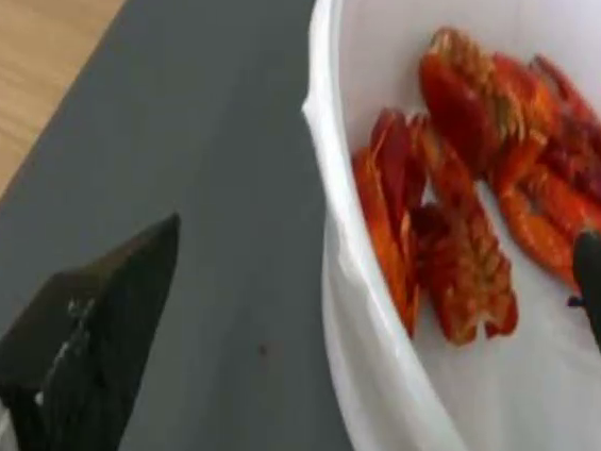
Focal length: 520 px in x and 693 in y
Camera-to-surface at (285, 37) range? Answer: Approx. 26.4 cm
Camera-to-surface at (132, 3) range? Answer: Approx. 25.1 cm
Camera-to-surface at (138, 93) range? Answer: Approx. 22.9 cm
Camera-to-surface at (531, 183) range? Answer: Approx. 21.0 cm
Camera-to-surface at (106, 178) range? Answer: Approx. 20.8 cm
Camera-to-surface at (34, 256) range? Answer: Approx. 18.9 cm
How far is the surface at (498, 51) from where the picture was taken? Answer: Approx. 22.9 cm
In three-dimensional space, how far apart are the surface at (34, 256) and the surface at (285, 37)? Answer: Approx. 14.0 cm
